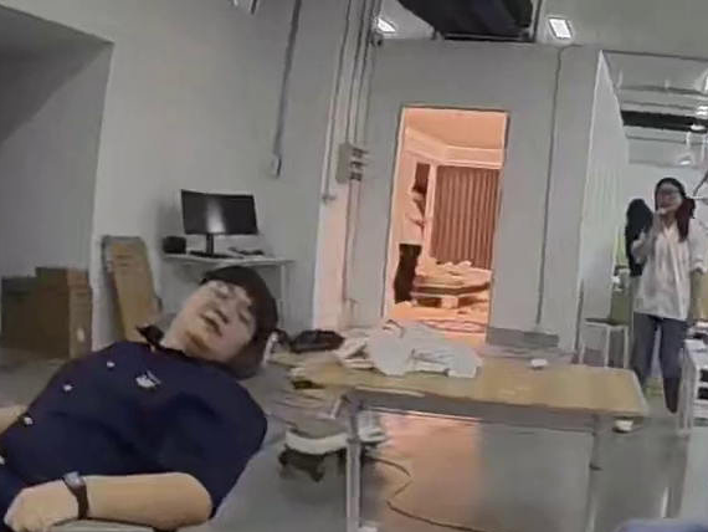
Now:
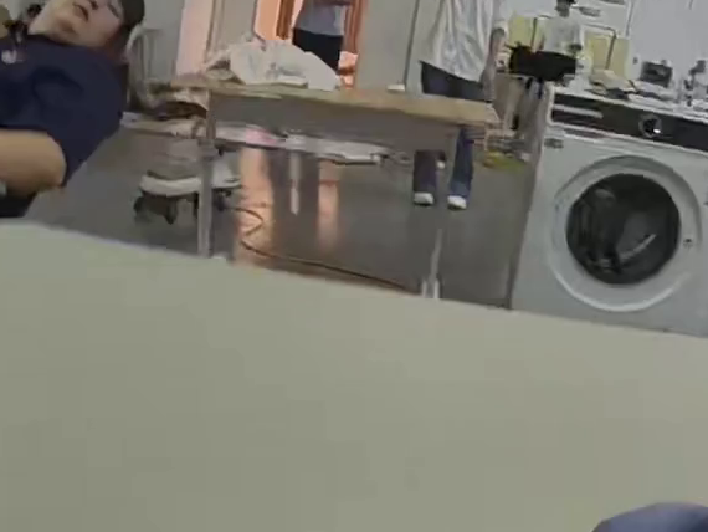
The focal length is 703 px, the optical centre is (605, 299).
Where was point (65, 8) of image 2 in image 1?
[195, 320]
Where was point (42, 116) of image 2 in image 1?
[183, 450]
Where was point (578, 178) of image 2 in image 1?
out of view
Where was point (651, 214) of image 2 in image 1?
out of view
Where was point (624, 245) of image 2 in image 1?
out of view
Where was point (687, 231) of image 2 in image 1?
out of view
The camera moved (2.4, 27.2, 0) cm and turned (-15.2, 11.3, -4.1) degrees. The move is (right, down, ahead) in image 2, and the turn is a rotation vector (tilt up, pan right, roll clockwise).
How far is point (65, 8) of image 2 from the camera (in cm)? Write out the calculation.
Match in image 1: (195, 320)
Lens distortion: too large to triangulate
Depth: about 116.5 cm
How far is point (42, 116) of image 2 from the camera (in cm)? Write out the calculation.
Match in image 1: (183, 450)
Lens distortion: too large to triangulate
Depth: about 100.7 cm
